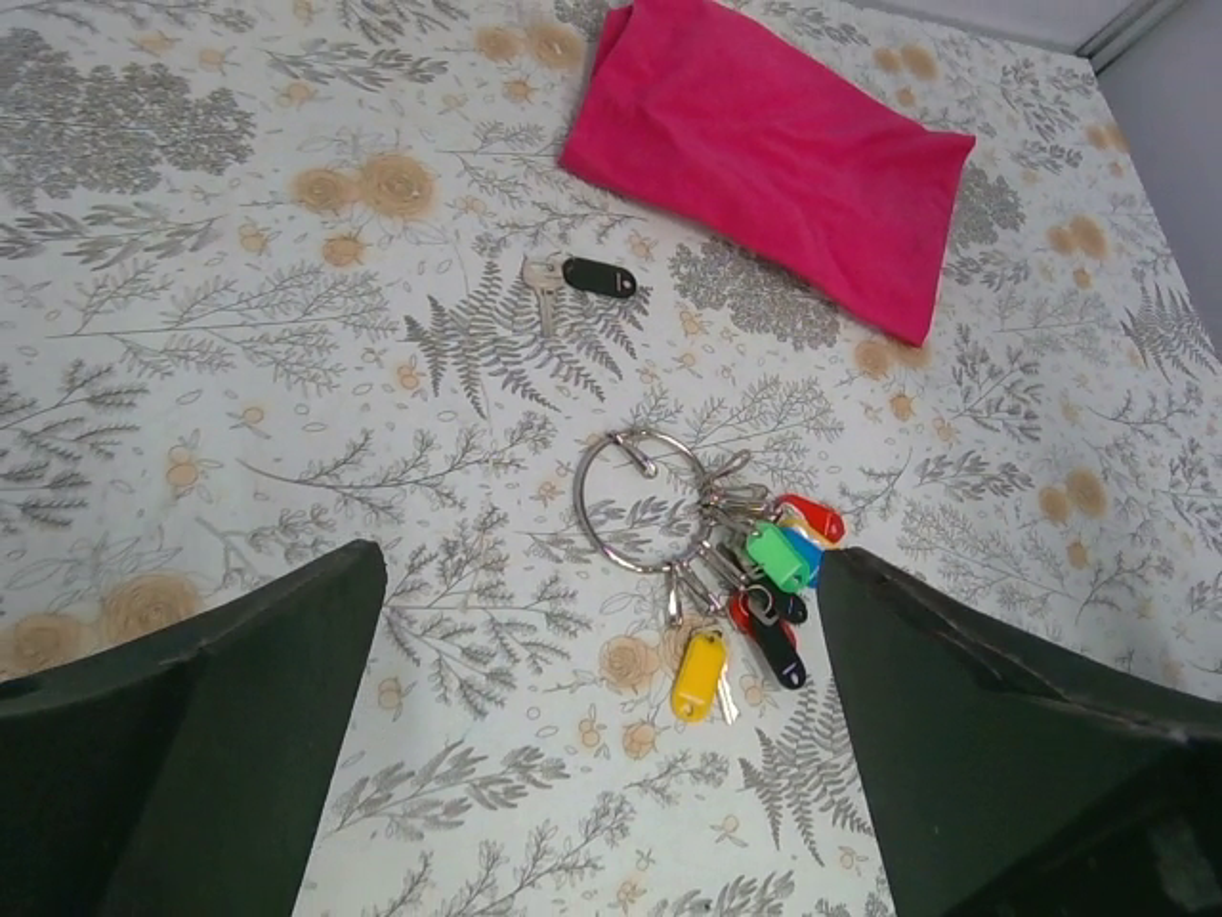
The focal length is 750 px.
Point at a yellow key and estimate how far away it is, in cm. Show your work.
Location: (694, 692)
Endpoints: (685, 721), (715, 630)
Size in pixels = √((715 - 685)² + (721 - 630)²) = 96 px
Real size ≈ 5.0 cm
Distance from the camera = focal length · real size / size in pixels = 750 · 5.0 / 96 = 39.1 cm
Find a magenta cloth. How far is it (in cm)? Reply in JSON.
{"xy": [711, 123], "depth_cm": 50.3}
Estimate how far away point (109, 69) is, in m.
0.389
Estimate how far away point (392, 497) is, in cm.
37.2
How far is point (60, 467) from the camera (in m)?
0.324
